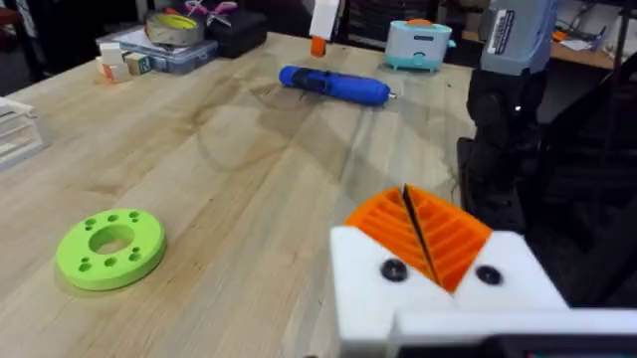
Operator: Identify whichever of the spot at pixel (x=313, y=232) and the spot at pixel (x=249, y=279) lies farther from the camera. Return JSON.
Robot: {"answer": "spot at pixel (x=313, y=232)"}
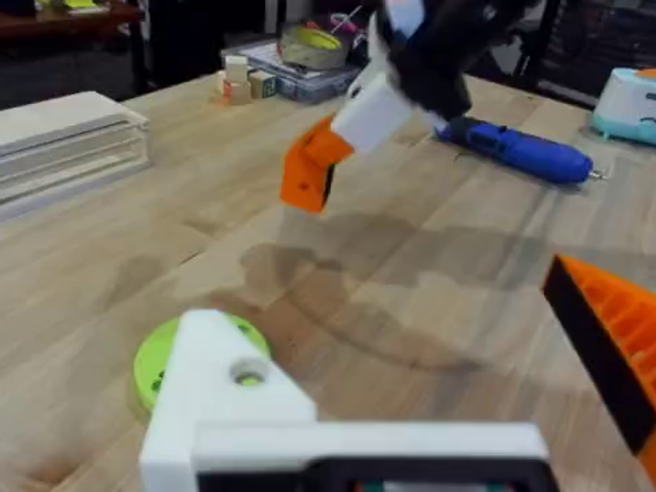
Operator: Identify whichever of the spot at pixel (x=122, y=216) and the screwdriver seen at (x=520, y=148) lies farther from the camera. Return JSON.
Robot: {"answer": "screwdriver seen at (x=520, y=148)"}
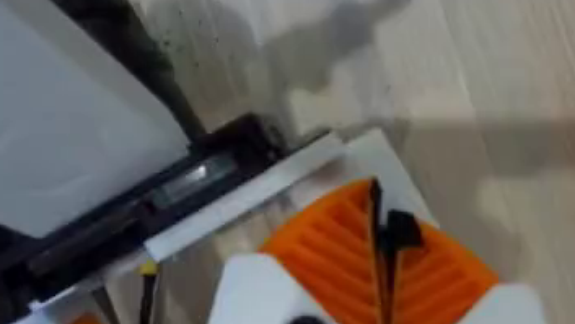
Operator: Identify whichever of the spot at pixel (x=193, y=25) and the white holder seen at (x=344, y=163) lies farther from the camera. Return JSON.
Robot: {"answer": "spot at pixel (x=193, y=25)"}
